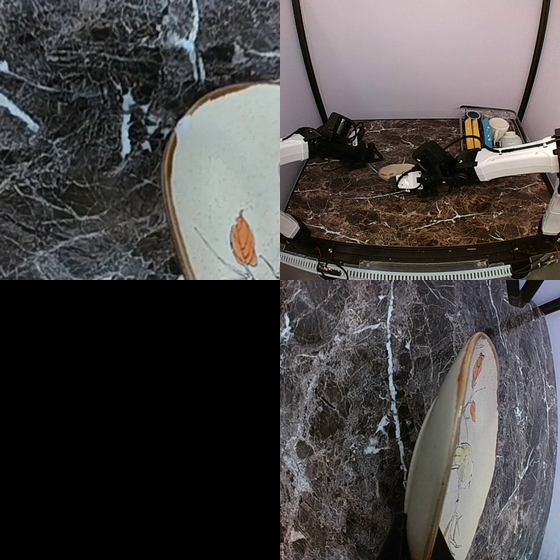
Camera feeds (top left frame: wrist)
- distance camera to point x=167, y=191: 163 millimeters.
- farther from viewpoint point x=90, y=43 vs point x=179, y=210: Point x=90, y=43.
- farthest of point x=173, y=182 and point x=104, y=223: Point x=104, y=223.
- point x=181, y=51 camera range: 254 millimeters.
- point x=99, y=241 depth (from camera): 228 millimeters.
